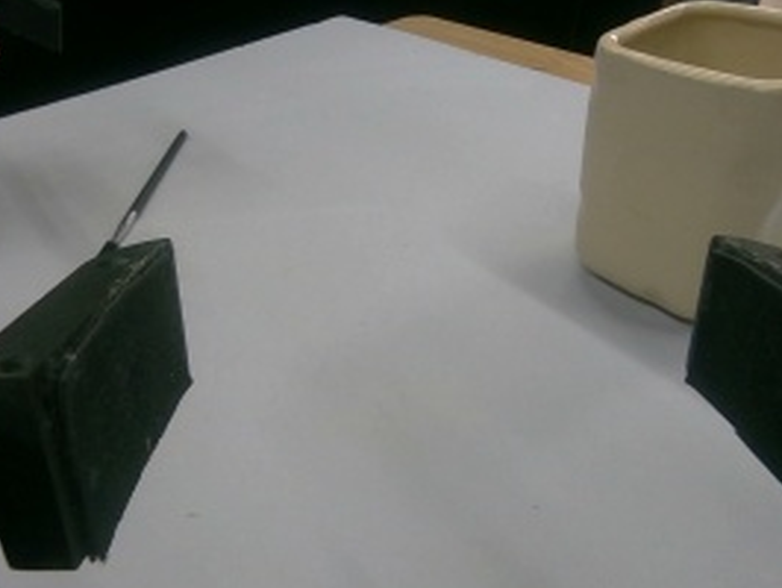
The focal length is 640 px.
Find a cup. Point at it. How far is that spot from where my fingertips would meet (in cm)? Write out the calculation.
Where the fingertips would meet: pixel (443, 327), depth ≈ 11.2 cm
Cup: pixel (704, 48), depth ≈ 28.1 cm
Ahead = object depth - fingertip depth = 28.1 - 11.2 = 16.9 cm
Right of the fingertips ≈ 12.9 cm
Down from the fingertips ≈ -11.4 cm
Straight-line distance = √(ahead² + right² + down²) = √(16.9² + 12.9² + (-11.4)²) = 24.1 cm
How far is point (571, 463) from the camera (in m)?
0.23
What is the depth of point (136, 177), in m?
0.43
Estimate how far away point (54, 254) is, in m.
0.36
